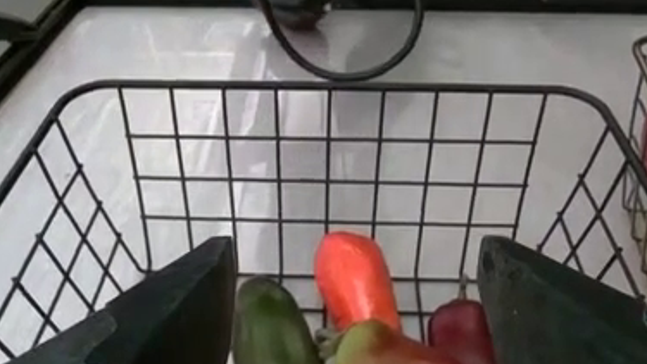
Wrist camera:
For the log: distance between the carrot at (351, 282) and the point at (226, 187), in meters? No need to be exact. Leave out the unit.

0.15

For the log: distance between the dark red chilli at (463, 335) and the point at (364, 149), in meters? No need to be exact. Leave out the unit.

0.20

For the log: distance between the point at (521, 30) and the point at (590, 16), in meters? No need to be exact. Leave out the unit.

0.09

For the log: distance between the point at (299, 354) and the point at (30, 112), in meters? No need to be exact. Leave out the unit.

0.35

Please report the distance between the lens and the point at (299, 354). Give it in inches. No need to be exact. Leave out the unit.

11

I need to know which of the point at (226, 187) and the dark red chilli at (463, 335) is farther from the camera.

point at (226, 187)

